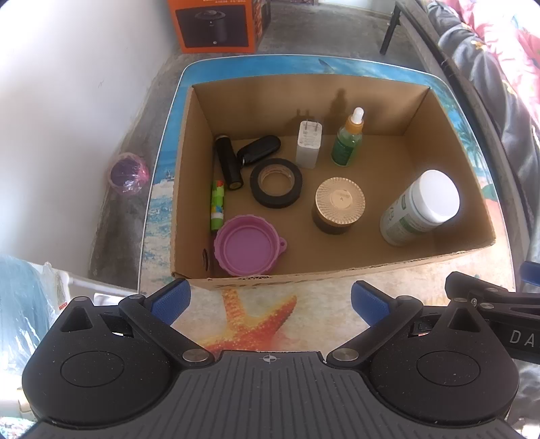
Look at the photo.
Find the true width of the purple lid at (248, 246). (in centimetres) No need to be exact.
7 cm
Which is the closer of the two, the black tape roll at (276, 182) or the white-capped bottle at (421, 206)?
the white-capped bottle
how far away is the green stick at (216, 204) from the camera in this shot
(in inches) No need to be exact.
12 in
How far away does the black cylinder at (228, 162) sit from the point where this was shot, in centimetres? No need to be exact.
31 cm
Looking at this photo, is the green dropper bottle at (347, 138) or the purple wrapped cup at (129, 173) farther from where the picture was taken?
the purple wrapped cup
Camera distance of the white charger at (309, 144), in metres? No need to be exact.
0.28 m
